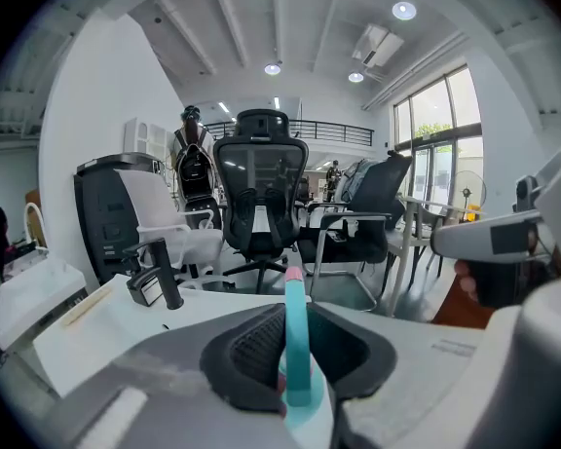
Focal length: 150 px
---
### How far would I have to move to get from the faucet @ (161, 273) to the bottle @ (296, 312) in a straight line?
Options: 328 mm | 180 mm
328 mm

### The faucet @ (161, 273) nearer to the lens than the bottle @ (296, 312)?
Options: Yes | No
No

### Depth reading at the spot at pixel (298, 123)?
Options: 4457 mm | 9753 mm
4457 mm

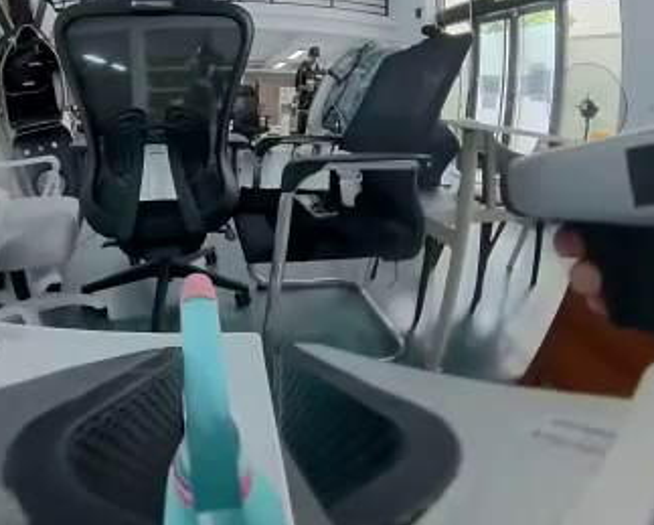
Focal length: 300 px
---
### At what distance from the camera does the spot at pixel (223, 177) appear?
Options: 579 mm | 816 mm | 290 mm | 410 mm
816 mm

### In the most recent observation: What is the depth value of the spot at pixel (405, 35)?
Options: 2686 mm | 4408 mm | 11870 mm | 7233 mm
4408 mm

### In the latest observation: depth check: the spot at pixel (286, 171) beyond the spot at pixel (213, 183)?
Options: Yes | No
No

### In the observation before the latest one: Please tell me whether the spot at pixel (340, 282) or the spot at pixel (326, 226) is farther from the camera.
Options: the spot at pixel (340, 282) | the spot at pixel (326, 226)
the spot at pixel (340, 282)

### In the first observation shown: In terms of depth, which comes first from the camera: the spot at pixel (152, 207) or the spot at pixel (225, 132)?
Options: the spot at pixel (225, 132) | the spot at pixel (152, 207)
the spot at pixel (152, 207)

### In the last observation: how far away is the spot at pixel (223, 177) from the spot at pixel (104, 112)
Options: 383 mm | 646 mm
383 mm

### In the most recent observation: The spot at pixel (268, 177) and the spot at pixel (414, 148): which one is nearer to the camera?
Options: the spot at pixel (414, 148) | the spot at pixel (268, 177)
the spot at pixel (414, 148)

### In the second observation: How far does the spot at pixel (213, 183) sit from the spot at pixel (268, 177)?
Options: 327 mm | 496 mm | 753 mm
327 mm

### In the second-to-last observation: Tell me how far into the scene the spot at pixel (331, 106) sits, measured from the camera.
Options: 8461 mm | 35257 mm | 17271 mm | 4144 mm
4144 mm

